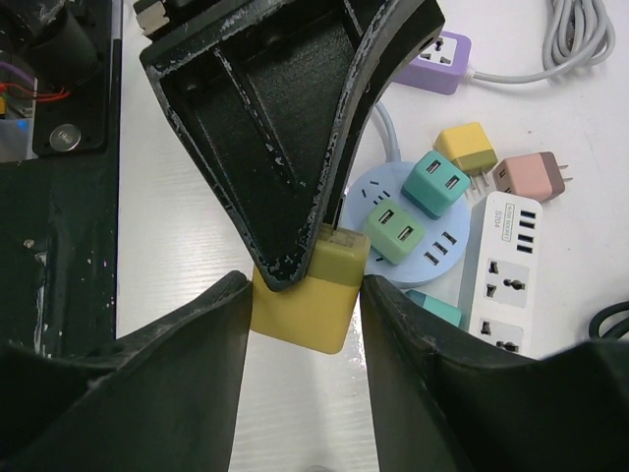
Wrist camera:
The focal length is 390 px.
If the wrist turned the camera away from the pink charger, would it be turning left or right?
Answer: Left
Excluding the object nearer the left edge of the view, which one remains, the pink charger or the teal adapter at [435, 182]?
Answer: The pink charger
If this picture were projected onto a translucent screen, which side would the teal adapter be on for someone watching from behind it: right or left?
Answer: Left
